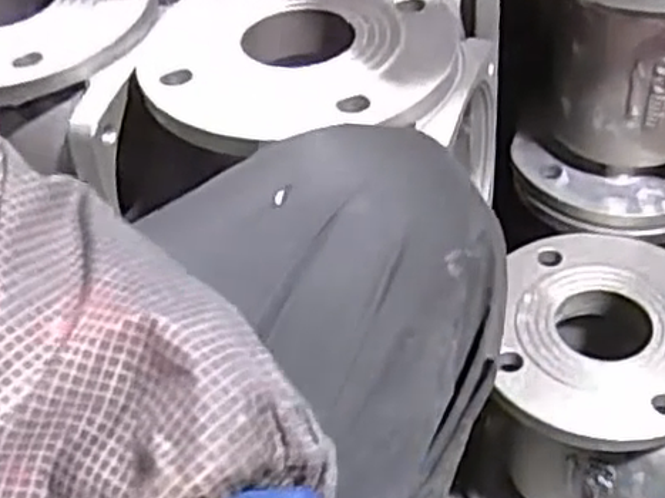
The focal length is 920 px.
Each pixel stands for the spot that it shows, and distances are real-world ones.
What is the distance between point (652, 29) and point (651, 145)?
97 mm

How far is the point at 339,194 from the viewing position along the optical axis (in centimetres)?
34.2

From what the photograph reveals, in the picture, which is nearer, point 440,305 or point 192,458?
point 192,458

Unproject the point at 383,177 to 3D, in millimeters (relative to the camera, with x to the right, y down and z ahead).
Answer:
(20, -27, 342)

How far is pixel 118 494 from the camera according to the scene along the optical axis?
24.7cm

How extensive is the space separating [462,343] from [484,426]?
452 millimetres

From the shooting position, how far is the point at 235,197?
35.7cm

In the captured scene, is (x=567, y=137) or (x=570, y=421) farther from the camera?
(x=567, y=137)

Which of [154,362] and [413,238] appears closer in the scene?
[154,362]

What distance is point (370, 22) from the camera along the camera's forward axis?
53.1cm

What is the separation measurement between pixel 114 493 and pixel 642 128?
49.4 cm

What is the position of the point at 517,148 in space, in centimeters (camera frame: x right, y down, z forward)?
(14.6, -7.9, 71.2)

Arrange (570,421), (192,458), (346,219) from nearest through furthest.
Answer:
(192,458)
(346,219)
(570,421)

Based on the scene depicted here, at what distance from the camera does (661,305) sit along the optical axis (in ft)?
2.003

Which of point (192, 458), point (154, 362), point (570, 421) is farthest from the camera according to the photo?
point (570, 421)

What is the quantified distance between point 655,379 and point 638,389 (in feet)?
0.047

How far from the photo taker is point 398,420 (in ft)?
1.157

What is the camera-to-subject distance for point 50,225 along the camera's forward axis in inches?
11.97

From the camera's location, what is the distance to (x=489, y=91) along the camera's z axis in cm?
54.8

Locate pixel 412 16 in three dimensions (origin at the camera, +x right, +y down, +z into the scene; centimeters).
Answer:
(4.7, -13.6, 53.3)

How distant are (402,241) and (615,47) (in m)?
0.341

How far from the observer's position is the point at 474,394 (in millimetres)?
362

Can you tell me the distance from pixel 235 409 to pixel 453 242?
0.138m
